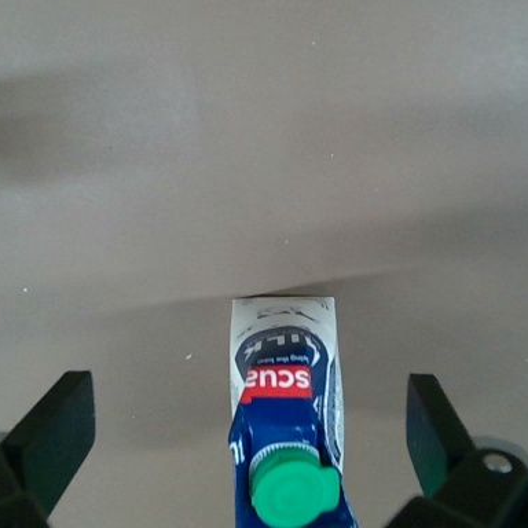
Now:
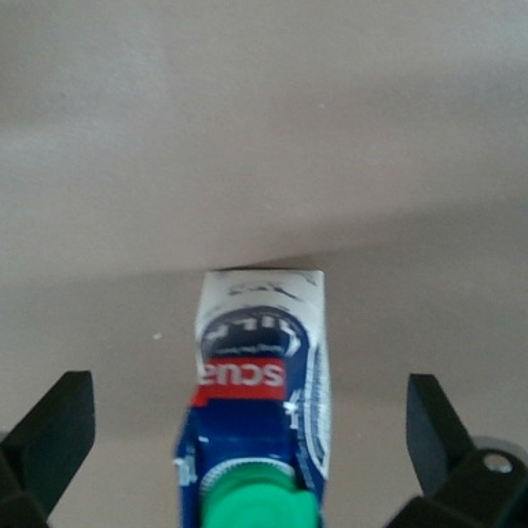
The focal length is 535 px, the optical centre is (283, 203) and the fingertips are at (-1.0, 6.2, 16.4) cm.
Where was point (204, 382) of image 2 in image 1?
[248, 385]
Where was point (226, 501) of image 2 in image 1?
[269, 475]
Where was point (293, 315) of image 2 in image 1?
[314, 333]
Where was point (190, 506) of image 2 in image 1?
[242, 481]
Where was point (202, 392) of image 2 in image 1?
[247, 392]
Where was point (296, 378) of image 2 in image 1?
[318, 384]
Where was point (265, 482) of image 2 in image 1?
[300, 460]
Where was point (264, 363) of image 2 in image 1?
[295, 370]
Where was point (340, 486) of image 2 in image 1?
[350, 489]
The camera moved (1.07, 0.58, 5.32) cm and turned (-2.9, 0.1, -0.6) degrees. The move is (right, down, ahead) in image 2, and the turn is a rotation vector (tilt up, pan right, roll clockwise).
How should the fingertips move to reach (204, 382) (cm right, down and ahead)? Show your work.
Same point in image 1: (248, 385)
Lens distortion: small
Corrected for the turn = (248, 385) rotated by (2.9, -0.1, 0.6) degrees = (246, 355)
Parallax in x = 246 - 204 = 42 px
Pixels from centre = 246 - 283 = -37 px
Depth = (focal length * move right - pixels from centre * move ahead) / parallax = (535 * 1.07 - (-37) * 5.32) / 42 = (572.45 - (-196.84)) / 42 = 769.29 / 42 = 18.3 cm
Right of the camera = (x - centre x) * depth / focal length = (204 - 283) * 18.3 / 535 = -2.7 cm
Down from the camera = (y - centre y) * depth / focal length = (382 - 203) * 18.3 / 535 = 6.1 cm
From the fingertips = (right, down, depth) - fingertips = (-2.7, 6.1, 18.3) - (-1.0, 6.2, 16.4) = (-1.7, -0.1, 1.9) cm
Would the fingertips close on that exact spot? no
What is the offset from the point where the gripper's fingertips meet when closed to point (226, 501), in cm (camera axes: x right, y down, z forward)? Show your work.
Same point in image 1: (269, 475)
Lens distortion: small
Corrected for the turn = (269, 475) rotated by (2.9, -0.1, 0.6) degrees = (266, 442)
Parallax in y = 442 - 501 = -59 px
Pixels from centre = 442 - 203 = 239 px
Depth = (focal length * move down - pixels from centre * move ahead) / parallax = (535 * 0.58 - 239 * 5.32) / (-59) = (310.3 - 1271.48) / (-59) = -961.18 / (-59) = 16.3 cm
Right of the camera = (x - centre x) * depth / focal length = (226 - 283) * 16.3 / 535 = -1.7 cm
Down from the camera = (y - centre y) * depth / focal length = (501 - 203) * 16.3 / 535 = 9.1 cm
From the fingertips = (right, down, depth) - fingertips = (-1.7, 9.1, 16.3) - (-1.0, 6.2, 16.4) = (-0.7, 2.9, -0.1) cm
Would the fingertips close on that exact spot? no
